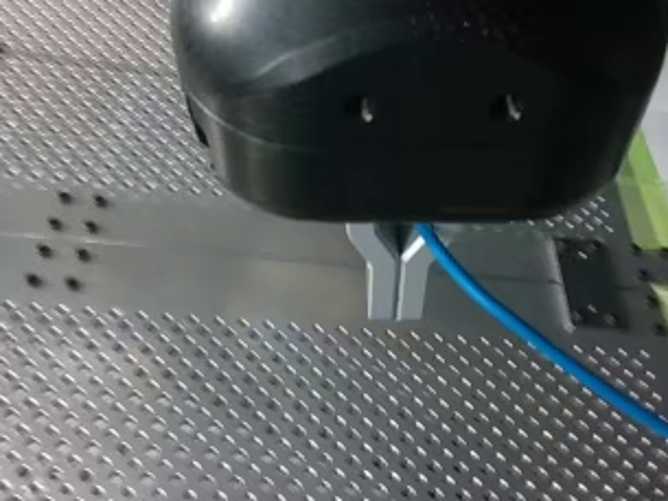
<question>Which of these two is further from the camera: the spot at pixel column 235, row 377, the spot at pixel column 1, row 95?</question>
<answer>The spot at pixel column 1, row 95</answer>
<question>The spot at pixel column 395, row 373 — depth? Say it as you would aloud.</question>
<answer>Fifty-two centimetres</answer>
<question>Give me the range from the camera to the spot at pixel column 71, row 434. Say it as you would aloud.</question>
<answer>Forty-six centimetres</answer>
